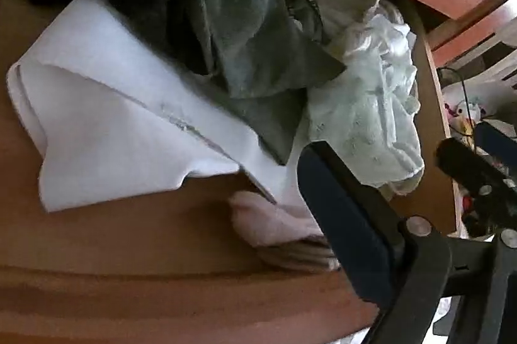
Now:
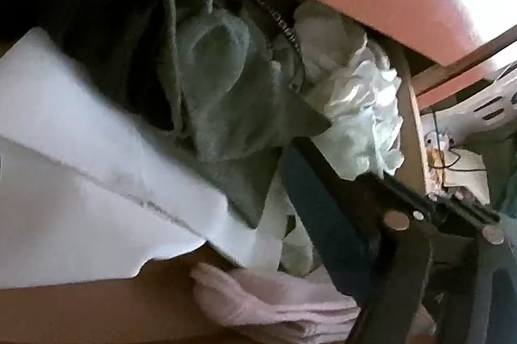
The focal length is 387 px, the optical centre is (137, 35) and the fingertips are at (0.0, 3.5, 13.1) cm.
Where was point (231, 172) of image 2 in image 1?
[259, 109]
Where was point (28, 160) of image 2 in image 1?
[86, 89]
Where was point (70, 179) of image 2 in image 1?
[121, 103]
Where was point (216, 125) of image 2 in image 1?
[243, 64]
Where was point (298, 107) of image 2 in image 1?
[316, 52]
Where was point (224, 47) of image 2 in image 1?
[246, 0]
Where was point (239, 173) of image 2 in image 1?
[267, 110]
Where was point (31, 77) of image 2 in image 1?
[86, 26]
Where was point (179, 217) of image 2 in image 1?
[215, 142]
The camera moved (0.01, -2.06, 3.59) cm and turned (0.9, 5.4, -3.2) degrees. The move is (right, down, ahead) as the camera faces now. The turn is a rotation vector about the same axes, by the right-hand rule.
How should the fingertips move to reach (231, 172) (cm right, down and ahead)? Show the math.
Match in image 1: (259, 109)
Lens distortion: too large to triangulate
Estimated depth ~ 19.4 cm
Right of the camera ~ 5.0 cm
Down from the camera ~ 7.4 cm
From the fingertips = (right, down, depth) - fingertips = (5.0, 7.4, 19.4) - (0.0, 3.5, 13.1) = (5.0, 3.9, 6.3) cm
If I closed now, would that point be between the fingertips? no
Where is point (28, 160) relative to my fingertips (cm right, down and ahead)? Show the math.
Match in image 1: (86, 89)
Lens distortion: too large to triangulate
Estimated depth ~ 13.6 cm
Right of the camera ~ -4.1 cm
Down from the camera ~ 4.7 cm
From the fingertips = (right, down, depth) - fingertips = (-4.1, 4.7, 13.6) - (0.0, 3.5, 13.1) = (-4.1, 1.2, 0.5) cm
If I closed now, would that point be between the fingertips? maybe
